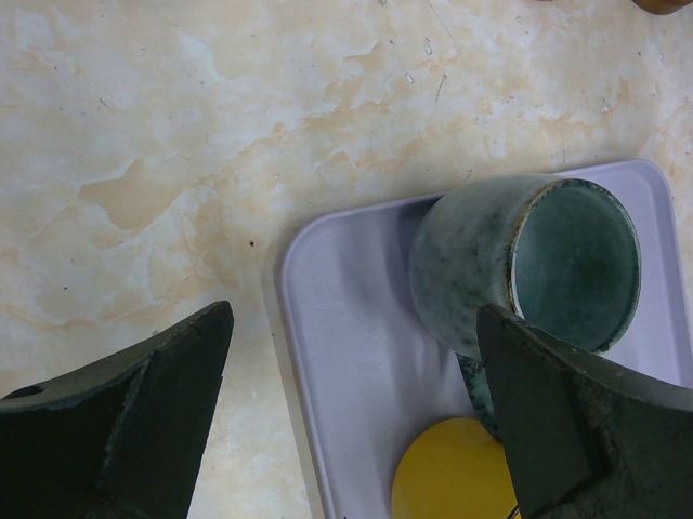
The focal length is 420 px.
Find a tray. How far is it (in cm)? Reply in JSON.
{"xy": [379, 381], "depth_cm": 23.7}
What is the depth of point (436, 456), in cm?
21.5
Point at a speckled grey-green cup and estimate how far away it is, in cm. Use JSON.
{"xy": [539, 245], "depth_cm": 23.6}
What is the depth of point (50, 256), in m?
0.181
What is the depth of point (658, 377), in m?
0.326
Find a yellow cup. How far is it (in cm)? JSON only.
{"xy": [453, 476], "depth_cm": 19.8}
